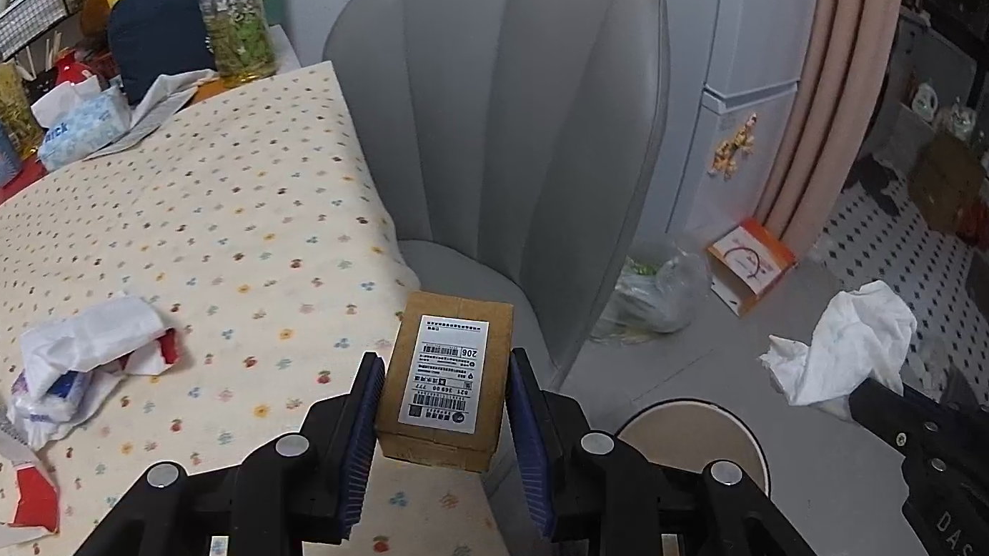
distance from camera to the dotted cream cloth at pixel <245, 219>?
I'd say 308 millimeters.
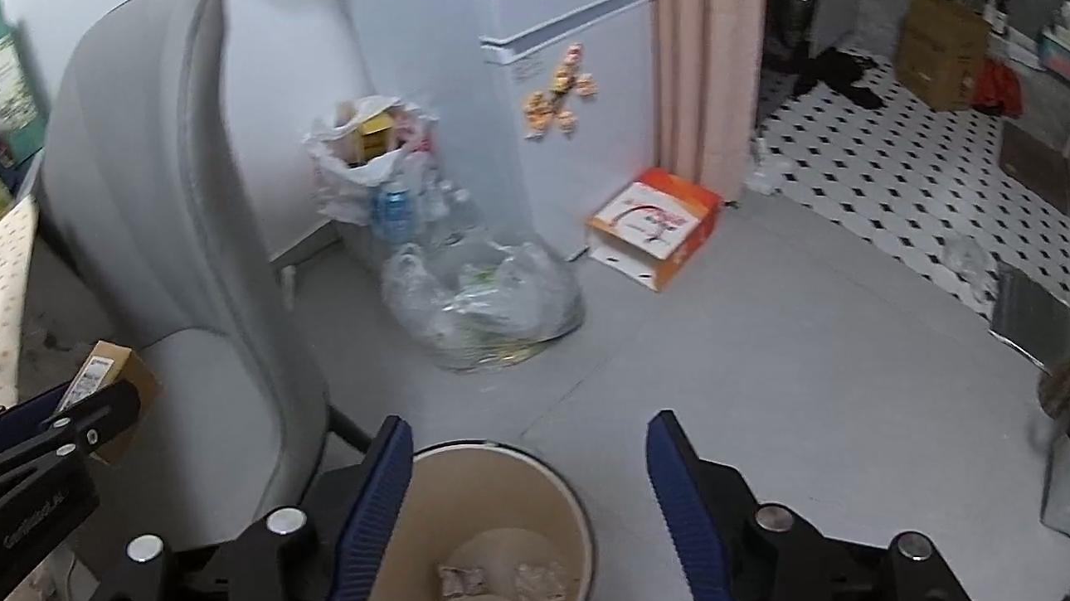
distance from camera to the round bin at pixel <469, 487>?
I'd say 554 millimeters.
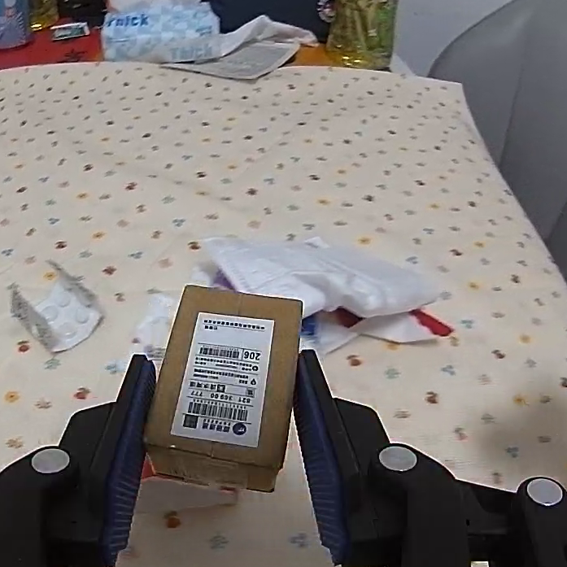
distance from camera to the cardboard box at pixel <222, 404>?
I'd say 109 millimeters.
